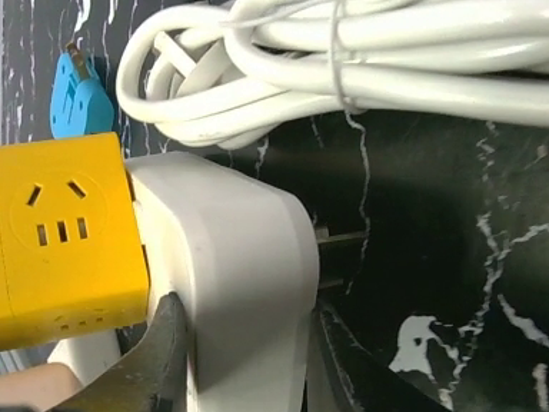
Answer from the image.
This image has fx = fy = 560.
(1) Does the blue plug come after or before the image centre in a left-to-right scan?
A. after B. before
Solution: B
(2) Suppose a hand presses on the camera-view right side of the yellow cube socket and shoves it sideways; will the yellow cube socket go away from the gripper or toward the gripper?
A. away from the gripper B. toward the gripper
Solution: A
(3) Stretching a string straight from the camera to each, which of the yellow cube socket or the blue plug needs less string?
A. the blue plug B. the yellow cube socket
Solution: B
